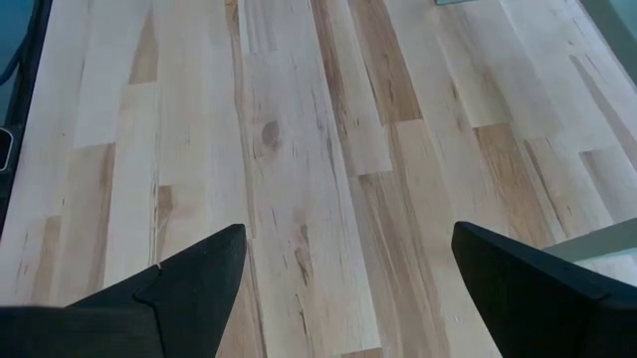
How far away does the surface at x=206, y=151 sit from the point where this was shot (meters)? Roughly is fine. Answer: About 0.31 m from the camera.
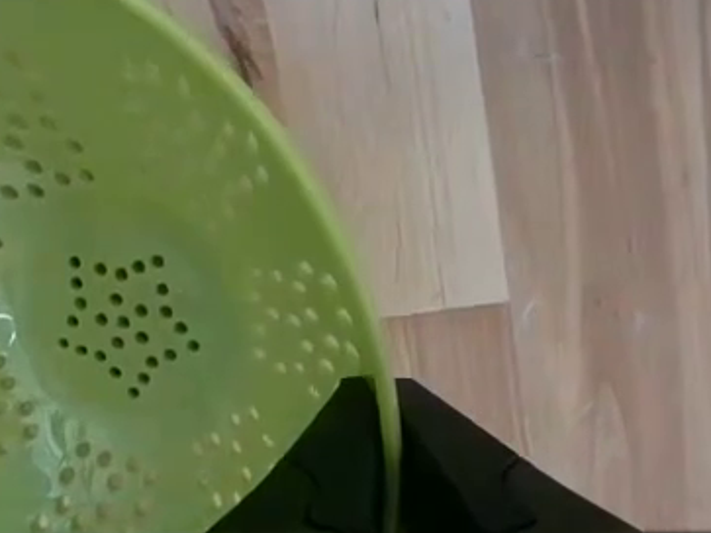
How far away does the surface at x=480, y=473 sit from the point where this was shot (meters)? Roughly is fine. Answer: About 0.07 m from the camera.
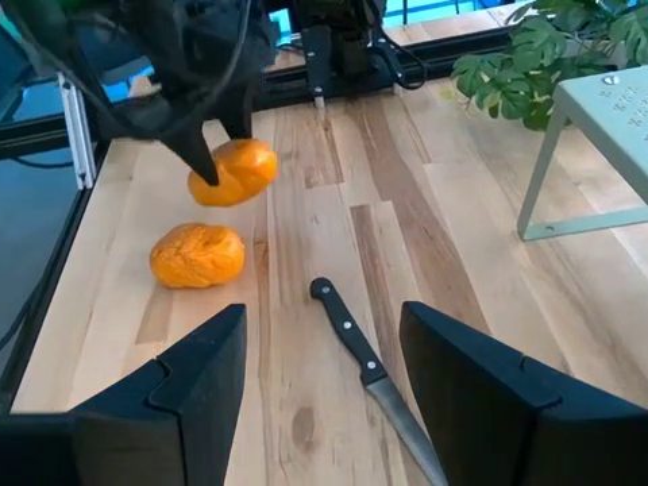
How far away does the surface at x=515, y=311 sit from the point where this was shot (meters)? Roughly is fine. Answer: About 0.36 m from the camera.
